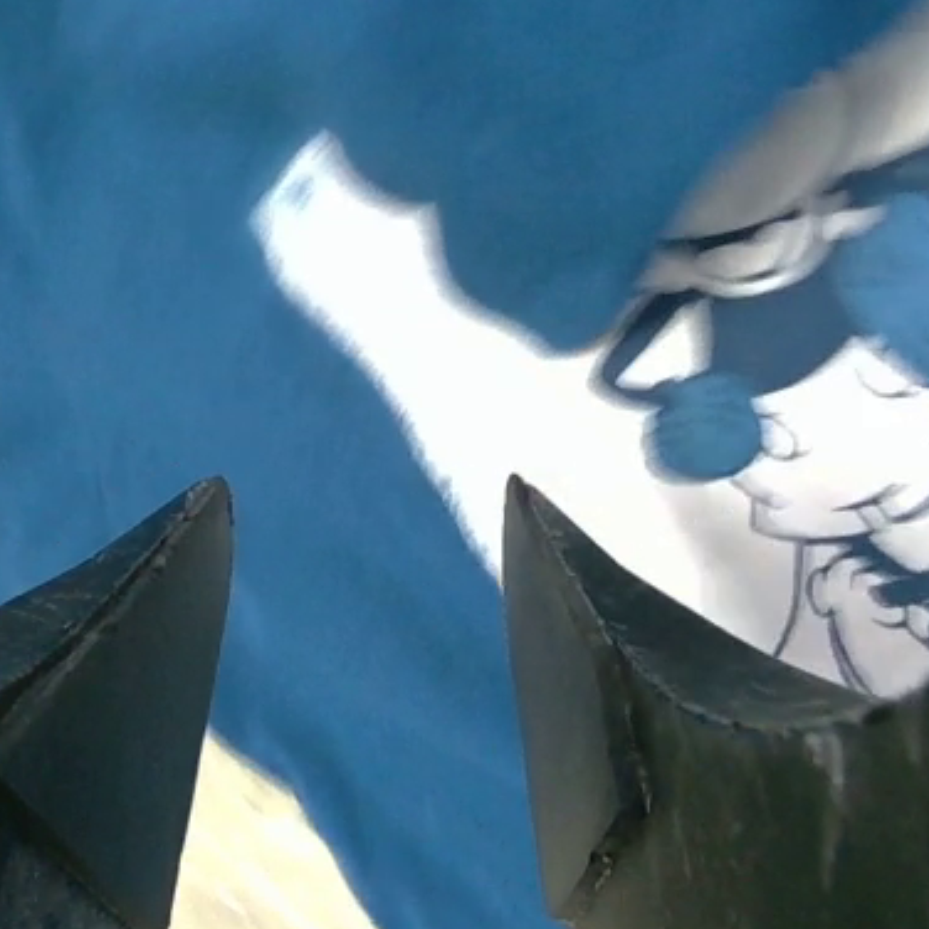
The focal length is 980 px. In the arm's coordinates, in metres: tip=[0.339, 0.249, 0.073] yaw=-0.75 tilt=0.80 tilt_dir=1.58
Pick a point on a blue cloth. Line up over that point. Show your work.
Blue cloth: at (107, 3)
Spot straight below the gripper: (539, 400)
Offset right in the picture ≈ -0.113 m
Offset up in the picture ≈ 0.077 m
Picture right, in the arm's axes = (cos(yaw), sin(yaw)) = (cos(-0.75), sin(-0.75)) = (0.732, -0.682)
Picture up, in the arm's axes = (-sin(yaw), cos(yaw)) = (0.682, 0.732)
Move = offset right × picture right + offset up × picture up = -0.113 × (0.732, -0.682) + 0.077 × (0.682, 0.732) = (-0.030, 0.133) m
Goal = tip + move = (0.339, 0.249) + (-0.030, 0.133) = (0.309, 0.382) m
Length of the move = √((-0.030)² + 0.133²) = 0.136 m
Lined up before moving (within 0.02 m)? 0.136 ≥ 0.02, so no
